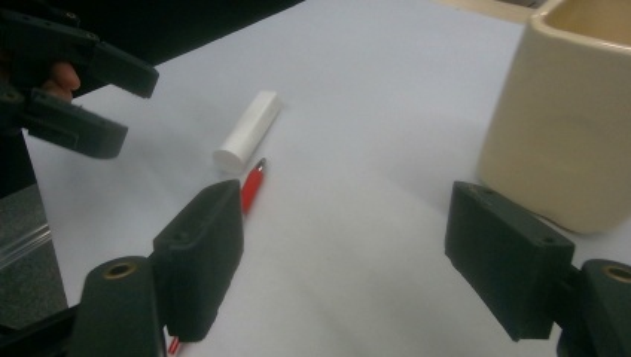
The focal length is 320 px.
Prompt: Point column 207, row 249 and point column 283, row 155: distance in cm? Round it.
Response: 20 cm

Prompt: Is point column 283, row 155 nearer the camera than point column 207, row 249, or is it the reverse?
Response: Point column 207, row 249

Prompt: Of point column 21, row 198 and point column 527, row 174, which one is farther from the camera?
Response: Point column 21, row 198

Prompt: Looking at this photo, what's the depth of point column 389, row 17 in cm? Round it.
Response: 42 cm

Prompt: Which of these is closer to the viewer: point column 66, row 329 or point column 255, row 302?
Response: Point column 66, row 329

